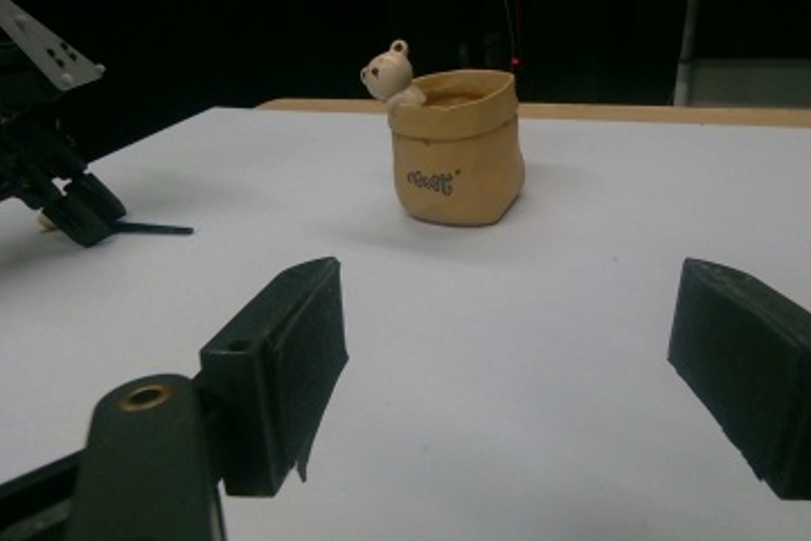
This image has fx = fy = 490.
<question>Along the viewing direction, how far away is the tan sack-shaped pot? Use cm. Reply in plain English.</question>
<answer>27.4 centimetres.</answer>
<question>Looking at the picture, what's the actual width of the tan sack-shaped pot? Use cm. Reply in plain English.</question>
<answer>My estimate is 7.7 centimetres.</answer>
